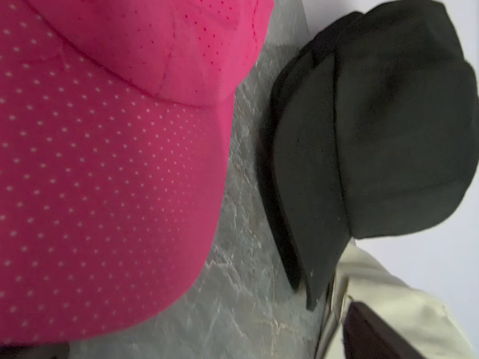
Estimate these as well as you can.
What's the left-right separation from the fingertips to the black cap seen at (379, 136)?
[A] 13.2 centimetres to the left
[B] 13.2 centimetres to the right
B
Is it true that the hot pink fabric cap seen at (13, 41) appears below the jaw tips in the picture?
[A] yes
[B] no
B
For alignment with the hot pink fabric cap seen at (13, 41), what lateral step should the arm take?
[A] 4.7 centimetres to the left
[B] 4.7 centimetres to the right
A
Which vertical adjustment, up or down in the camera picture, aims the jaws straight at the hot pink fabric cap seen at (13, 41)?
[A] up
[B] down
A
